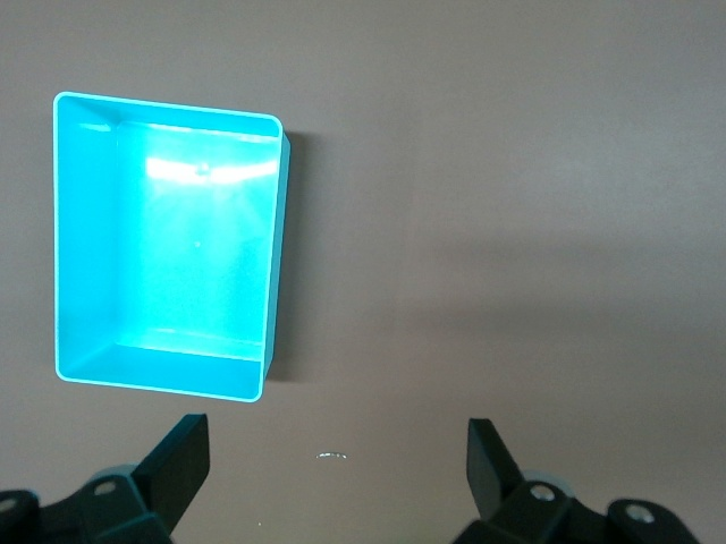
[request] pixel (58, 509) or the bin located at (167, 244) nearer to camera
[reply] Pixel (58, 509)
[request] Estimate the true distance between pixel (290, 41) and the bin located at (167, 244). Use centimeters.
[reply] 30.3 cm
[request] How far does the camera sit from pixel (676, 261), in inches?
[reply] 22.9 in
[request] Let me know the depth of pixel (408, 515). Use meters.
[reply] 0.646 m
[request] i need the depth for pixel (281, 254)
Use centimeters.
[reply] 58.0 cm
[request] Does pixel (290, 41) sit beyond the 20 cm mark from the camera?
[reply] Yes
